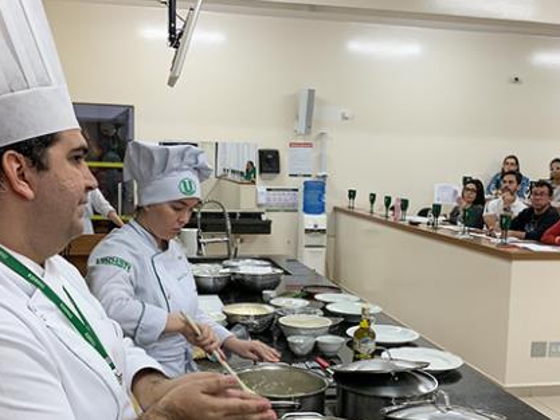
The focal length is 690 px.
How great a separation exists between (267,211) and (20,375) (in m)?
7.00

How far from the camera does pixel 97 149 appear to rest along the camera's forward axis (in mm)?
7283

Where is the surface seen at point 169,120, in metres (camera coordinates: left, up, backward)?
(1.19, 0.97, -7.56)

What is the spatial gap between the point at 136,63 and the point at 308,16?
194 cm

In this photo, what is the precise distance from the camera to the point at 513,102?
8.26m

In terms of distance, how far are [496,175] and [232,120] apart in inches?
127

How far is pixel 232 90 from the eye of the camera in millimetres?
7667

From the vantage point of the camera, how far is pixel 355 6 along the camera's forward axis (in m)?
5.98

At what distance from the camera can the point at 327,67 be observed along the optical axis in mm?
7852

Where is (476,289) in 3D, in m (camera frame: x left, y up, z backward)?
(-1.34, -0.54, -4.66)

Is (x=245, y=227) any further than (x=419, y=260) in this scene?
Yes

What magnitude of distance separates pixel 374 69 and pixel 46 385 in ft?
24.4

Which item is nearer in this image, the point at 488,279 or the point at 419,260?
the point at 488,279

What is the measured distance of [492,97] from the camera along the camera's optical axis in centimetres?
821

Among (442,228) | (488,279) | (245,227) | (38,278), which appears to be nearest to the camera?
(38,278)

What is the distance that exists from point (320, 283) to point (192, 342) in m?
1.56

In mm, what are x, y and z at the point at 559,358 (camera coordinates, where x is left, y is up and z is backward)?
(-1843, -983, -4443)

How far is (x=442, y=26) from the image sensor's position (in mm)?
7991

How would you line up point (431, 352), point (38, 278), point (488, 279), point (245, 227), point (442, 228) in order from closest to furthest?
1. point (38, 278)
2. point (431, 352)
3. point (488, 279)
4. point (442, 228)
5. point (245, 227)

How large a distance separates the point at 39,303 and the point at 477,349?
160 inches

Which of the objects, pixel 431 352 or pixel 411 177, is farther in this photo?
pixel 411 177

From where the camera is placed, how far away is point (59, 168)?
1.04 m

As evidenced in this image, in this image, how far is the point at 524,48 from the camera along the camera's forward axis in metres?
8.23
